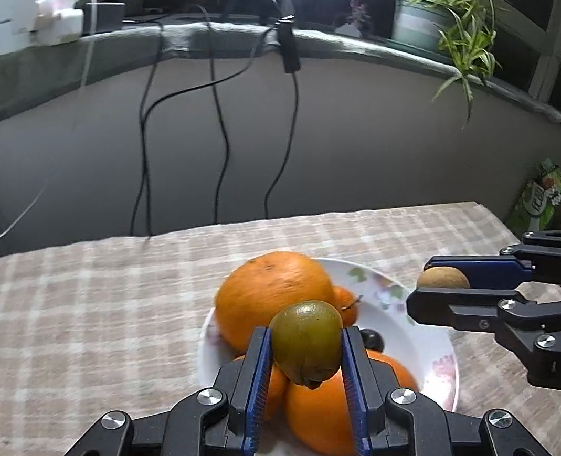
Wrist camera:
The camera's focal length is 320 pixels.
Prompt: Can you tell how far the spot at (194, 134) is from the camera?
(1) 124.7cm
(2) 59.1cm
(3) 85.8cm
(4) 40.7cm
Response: (4) 40.7cm

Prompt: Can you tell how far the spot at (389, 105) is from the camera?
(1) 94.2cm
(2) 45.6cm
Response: (2) 45.6cm

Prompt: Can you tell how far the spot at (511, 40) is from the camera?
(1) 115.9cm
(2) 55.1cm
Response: (1) 115.9cm

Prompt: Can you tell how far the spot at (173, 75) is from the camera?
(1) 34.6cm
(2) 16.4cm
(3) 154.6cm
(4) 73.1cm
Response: (1) 34.6cm

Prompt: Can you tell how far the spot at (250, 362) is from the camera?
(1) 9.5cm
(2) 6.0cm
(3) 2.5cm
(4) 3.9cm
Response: (1) 9.5cm

